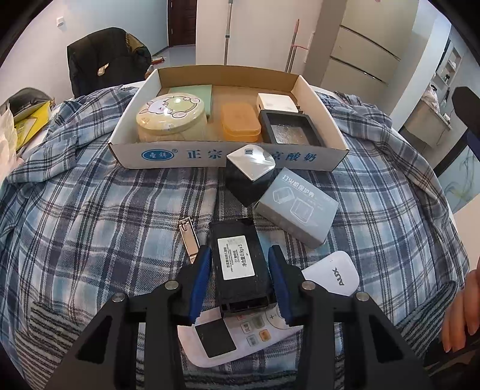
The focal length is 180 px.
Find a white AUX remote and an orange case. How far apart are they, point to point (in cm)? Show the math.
White AUX remote: pixel (333, 276), depth: about 12.1 cm
Orange case: pixel (240, 121), depth: about 18.9 cm
Difference across the image: about 16.2 cm
Depth difference = 18.9 - 12.1 = 6.8 cm
Distance = sqrt(difference across the image^2 + depth difference^2) = sqrt(16.2^2 + 6.8^2) = 17.6 cm
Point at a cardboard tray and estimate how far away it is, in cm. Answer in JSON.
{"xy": [168, 154], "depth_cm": 15.4}
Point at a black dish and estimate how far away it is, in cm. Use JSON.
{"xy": [289, 130], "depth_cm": 21.8}
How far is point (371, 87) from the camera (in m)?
0.855
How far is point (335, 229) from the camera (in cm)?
16.0
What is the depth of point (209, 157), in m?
0.162
